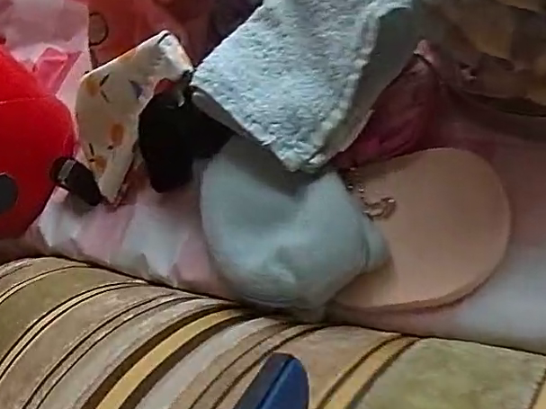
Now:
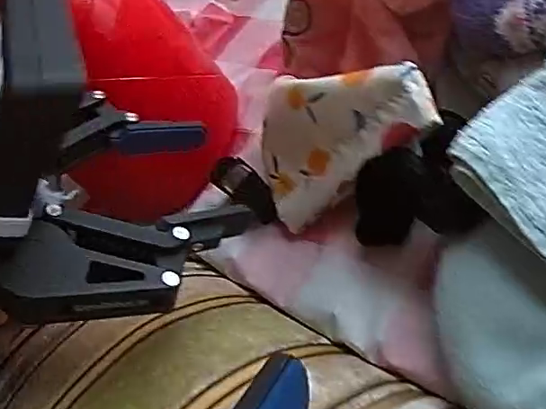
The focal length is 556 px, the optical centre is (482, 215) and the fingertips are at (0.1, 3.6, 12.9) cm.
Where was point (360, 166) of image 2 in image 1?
[138, 122]
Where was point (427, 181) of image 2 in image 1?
[181, 115]
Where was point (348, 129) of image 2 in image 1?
[130, 98]
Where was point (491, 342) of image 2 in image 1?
[236, 227]
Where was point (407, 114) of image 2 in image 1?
[166, 71]
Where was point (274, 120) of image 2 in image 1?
[82, 111]
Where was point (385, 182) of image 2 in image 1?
[161, 132]
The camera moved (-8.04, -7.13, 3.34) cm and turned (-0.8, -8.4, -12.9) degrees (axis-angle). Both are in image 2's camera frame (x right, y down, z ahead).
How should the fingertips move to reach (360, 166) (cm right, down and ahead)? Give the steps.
Match in image 1: (138, 122)
Lens distortion: too large to triangulate
Estimated depth ≈ 27.4 cm
Right of the camera = (x - centre x) * depth / focal length = (360 - 482) * 27.4 / 556 = -6.0 cm
Down from the camera = (y - centre y) * depth / focal length = (166 - 215) * 27.4 / 556 = -2.4 cm
From the fingertips = (right, down, depth) - fingertips = (-6.0, -2.4, 27.4) - (0.1, 3.6, 12.9) = (-6.1, -6.0, 14.5) cm
Would the fingertips close on that exact spot? no
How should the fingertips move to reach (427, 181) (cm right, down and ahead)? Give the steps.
Match in image 1: (181, 115)
Lens distortion: too large to triangulate
Estimated depth ≈ 25.6 cm
Right of the camera = (x - centre x) * depth / focal length = (427 - 482) * 25.6 / 556 = -2.5 cm
Down from the camera = (y - centre y) * depth / focal length = (181 - 215) * 25.6 / 556 = -1.6 cm
From the fingertips = (right, down, depth) - fingertips = (-2.5, -1.6, 25.6) - (0.1, 3.6, 12.9) = (-2.6, -5.2, 12.7) cm
Would the fingertips close on that exact spot? no
